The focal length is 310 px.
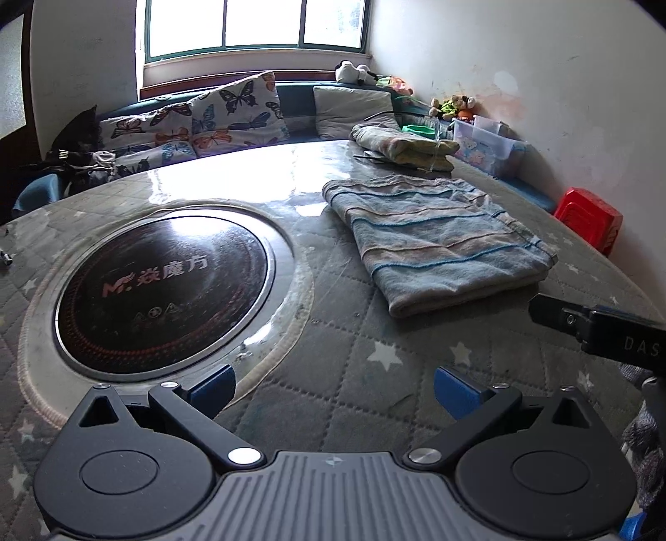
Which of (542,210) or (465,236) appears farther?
(542,210)

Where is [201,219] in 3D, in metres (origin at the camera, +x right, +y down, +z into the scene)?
(-0.163, -0.089, 0.344)

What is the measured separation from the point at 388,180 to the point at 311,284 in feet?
0.64

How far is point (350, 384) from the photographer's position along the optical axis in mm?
193

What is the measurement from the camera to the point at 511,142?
1361 mm

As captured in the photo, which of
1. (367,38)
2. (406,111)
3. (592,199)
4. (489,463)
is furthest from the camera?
(367,38)

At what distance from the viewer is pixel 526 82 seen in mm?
1264

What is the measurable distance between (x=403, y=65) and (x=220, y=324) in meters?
2.79

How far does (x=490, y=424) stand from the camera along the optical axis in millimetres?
71

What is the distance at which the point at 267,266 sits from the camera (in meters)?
0.28

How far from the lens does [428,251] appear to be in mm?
276

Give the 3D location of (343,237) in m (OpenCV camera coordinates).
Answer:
(0.008, -0.058, 0.321)

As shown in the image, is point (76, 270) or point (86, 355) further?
point (76, 270)

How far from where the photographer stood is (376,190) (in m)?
0.36

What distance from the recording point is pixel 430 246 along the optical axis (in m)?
0.28

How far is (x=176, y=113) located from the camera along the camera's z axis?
4.552ft

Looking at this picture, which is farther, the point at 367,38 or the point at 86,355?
the point at 367,38

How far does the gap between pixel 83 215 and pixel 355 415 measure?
0.47 meters

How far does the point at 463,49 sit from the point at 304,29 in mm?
1475

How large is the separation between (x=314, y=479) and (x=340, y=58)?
316.5 centimetres

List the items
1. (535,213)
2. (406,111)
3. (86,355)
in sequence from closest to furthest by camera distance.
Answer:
(86,355) → (535,213) → (406,111)

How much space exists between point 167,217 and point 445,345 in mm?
348

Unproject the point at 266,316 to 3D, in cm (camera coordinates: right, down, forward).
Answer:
(-5.3, 1.8, 23.3)
